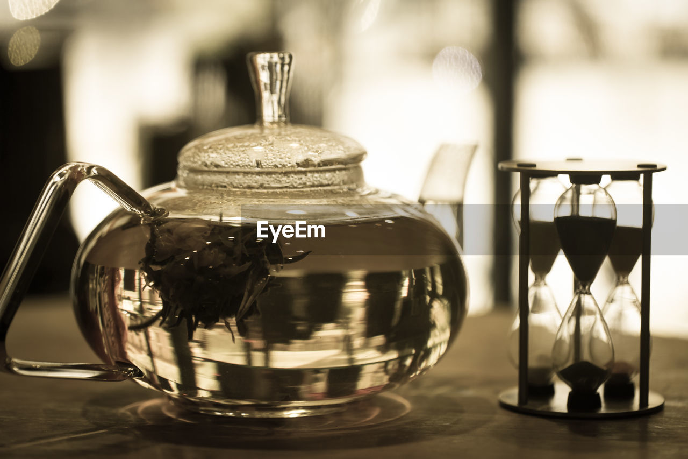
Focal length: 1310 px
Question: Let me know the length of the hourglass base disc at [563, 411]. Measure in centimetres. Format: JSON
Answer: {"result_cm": 6.2}

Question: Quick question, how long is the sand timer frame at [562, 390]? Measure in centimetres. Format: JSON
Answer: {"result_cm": 9.6}

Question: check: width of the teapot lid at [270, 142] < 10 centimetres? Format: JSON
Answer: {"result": true}

